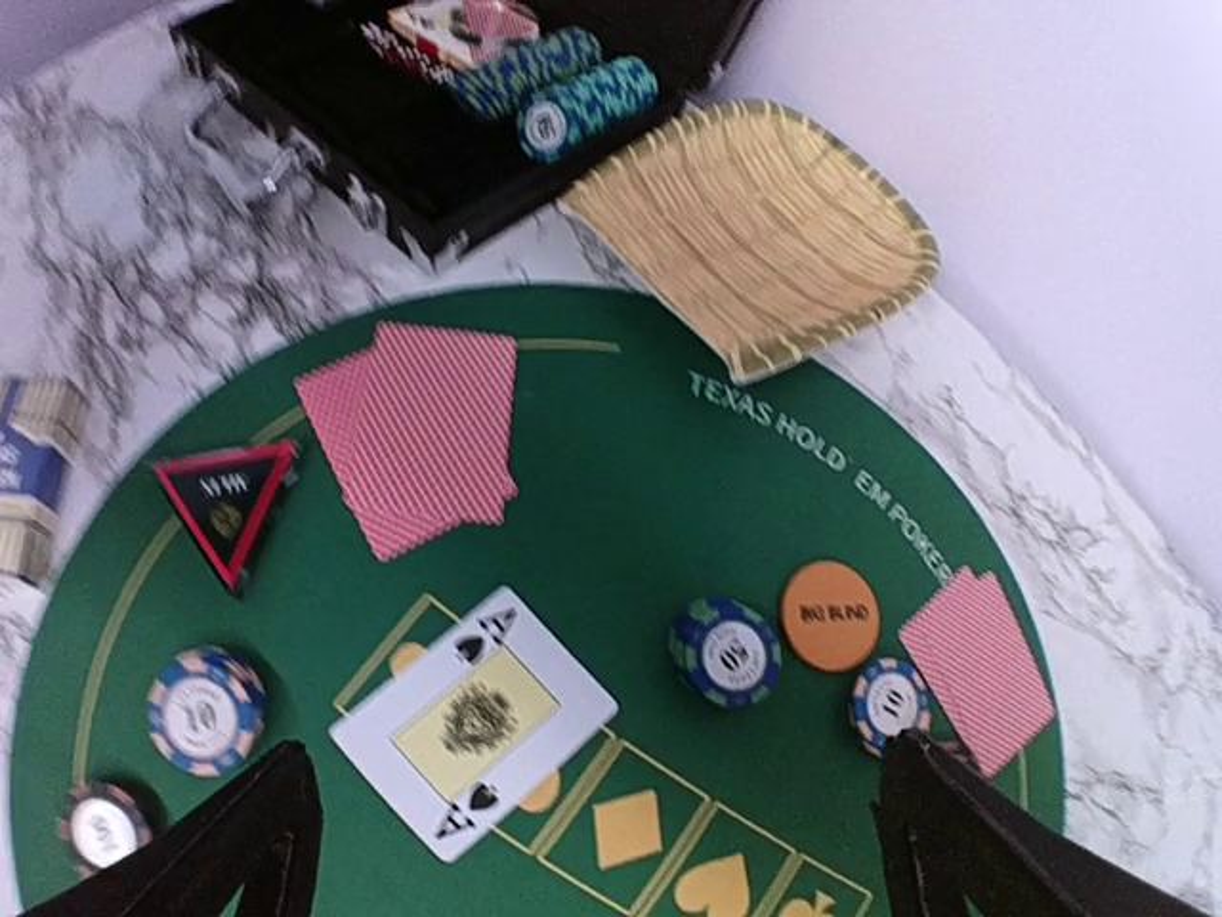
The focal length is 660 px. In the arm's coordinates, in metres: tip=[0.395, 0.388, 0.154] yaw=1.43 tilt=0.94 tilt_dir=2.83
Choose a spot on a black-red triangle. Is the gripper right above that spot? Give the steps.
Black-red triangle: at (222, 491)
Where the gripper would land: (511, 771)
Gap right in the image ≈ -0.118 m
Gap up in the image ≈ 0.093 m
Image right, in the arm's axes = (cos(yaw), sin(yaw)) = (cos(1.43), sin(1.43)) = (0.140, 0.990)
Image up, in the arm's axes = (-sin(yaw), cos(yaw)) = (-0.990, 0.140)
Move = gap right × image right + gap up × image up = -0.118 × (0.140, 0.990) + 0.093 × (-0.990, 0.140) = (-0.109, -0.104) m
Goal = tip + move = (0.395, 0.388) + (-0.109, -0.104) = (0.286, 0.284) m
Length of the move = √((-0.109)² + (-0.104)²) = 0.151 m
Lined up (within 0.02 m)? 0.151 ≥ 0.02, so no
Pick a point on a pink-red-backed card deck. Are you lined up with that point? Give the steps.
Pink-red-backed card deck: at (965, 640)
Where the gripper would land: (511, 771)
Gap right in the image ≈ 0.216 m
Gap up in the image ≈ 0.047 m
Image right, in the arm's axes = (cos(yaw), sin(yaw)) = (cos(1.43), sin(1.43)) = (0.140, 0.990)
Image up, in the arm's axes = (-sin(yaw), cos(yaw)) = (-0.990, 0.140)
Move = gap right × image right + gap up × image up = 0.216 × (0.140, 0.990) + 0.047 × (-0.990, 0.140) = (-0.016, 0.220) m
Goal = tip + move = (0.395, 0.388) + (-0.016, 0.220) = (0.379, 0.608) m
Length of the move = √((-0.016)² + 0.220²) = 0.221 m
Lined up (within 0.02 m)? 0.221 ≥ 0.02, so no
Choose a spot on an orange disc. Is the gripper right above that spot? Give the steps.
Orange disc: at (829, 606)
Where the gripper would land: (511, 771)
Gap right in the image ≈ 0.134 m
Gap up in the image ≈ 0.064 m
Image right, in the arm's axes = (cos(yaw), sin(yaw)) = (cos(1.43), sin(1.43)) = (0.140, 0.990)
Image up, in the arm's axes = (-sin(yaw), cos(yaw)) = (-0.990, 0.140)
Move = gap right × image right + gap up × image up = 0.134 × (0.140, 0.990) + 0.064 × (-0.990, 0.140) = (-0.045, 0.142) m
Goal = tip + move = (0.395, 0.388) + (-0.045, 0.142) = (0.350, 0.530) m
Length of the move = √((-0.045)² + 0.142²) = 0.149 m
Lined up (within 0.02 m)? 0.149 ≥ 0.02, so no
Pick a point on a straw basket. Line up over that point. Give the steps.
Straw basket: at (753, 220)
Where the gripper would land: (511, 771)
Gap right in the image ≈ 0.125 m
Gap up in the image ≈ 0.287 m
Image right, in the arm's axes = (cos(yaw), sin(yaw)) = (cos(1.43), sin(1.43)) = (0.140, 0.990)
Image up, in the arm's axes = (-sin(yaw), cos(yaw)) = (-0.990, 0.140)
Move = gap right × image right + gap up × image up = 0.125 × (0.140, 0.990) + 0.287 × (-0.990, 0.140) = (-0.267, 0.164) m
Goal = tip + move = (0.395, 0.388) + (-0.267, 0.164) = (0.128, 0.552) m
Length of the move = √((-0.267)² + 0.164²) = 0.313 m
Lined up already (within 0.02 m)? 0.313 ≥ 0.02, so no
